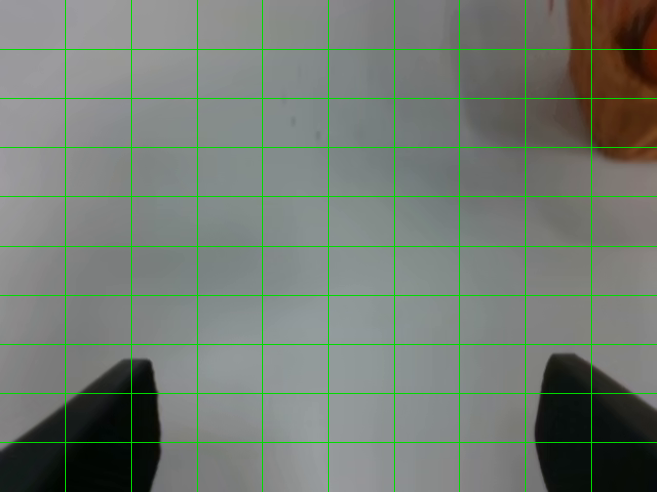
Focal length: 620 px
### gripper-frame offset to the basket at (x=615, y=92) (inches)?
7.3 inches right; 0.3 inches up; 12.7 inches forward

